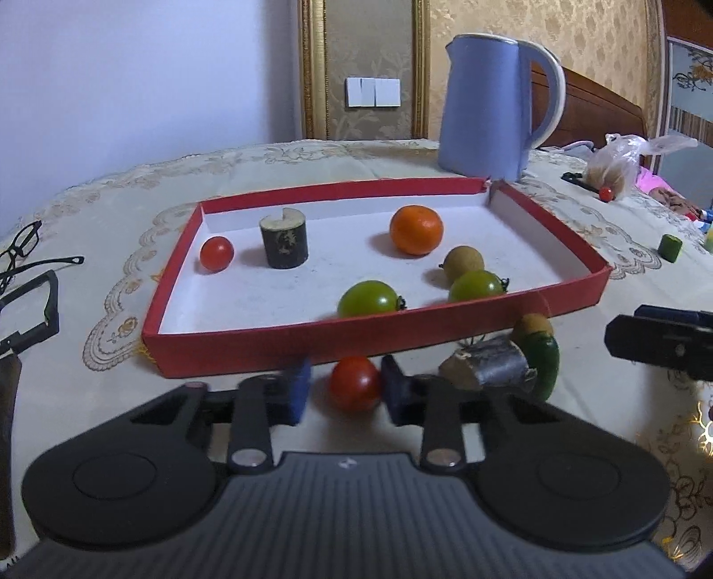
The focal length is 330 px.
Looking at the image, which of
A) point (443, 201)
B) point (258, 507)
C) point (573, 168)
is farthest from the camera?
point (573, 168)

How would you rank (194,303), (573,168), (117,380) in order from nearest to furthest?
1. (117,380)
2. (194,303)
3. (573,168)

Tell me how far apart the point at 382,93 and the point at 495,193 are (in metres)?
0.70

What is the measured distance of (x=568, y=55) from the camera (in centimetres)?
105.7

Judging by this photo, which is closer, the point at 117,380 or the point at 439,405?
the point at 439,405

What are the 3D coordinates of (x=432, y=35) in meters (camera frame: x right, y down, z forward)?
(0.286, -0.817, 0.851)

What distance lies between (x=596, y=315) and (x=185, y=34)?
3.445ft

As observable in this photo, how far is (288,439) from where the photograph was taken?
13.8cm

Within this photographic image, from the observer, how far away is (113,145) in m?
0.72

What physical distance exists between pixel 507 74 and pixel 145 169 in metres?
0.67

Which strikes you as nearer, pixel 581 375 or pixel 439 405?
pixel 439 405

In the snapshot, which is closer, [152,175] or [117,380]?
[117,380]

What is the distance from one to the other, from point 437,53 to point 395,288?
105.0cm

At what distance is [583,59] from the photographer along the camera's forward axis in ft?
3.58

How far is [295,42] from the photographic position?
0.73 metres

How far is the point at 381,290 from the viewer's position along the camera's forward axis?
0.17 meters

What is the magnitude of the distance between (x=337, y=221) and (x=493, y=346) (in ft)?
0.69

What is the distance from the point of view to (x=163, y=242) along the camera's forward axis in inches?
11.58

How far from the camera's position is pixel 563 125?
3.699ft

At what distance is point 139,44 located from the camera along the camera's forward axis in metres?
0.60

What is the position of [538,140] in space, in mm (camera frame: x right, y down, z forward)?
(289, -212, 406)

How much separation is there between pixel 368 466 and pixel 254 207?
0.28 m

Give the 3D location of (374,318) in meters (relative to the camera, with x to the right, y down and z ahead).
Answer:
(0.013, 0.018, 0.157)
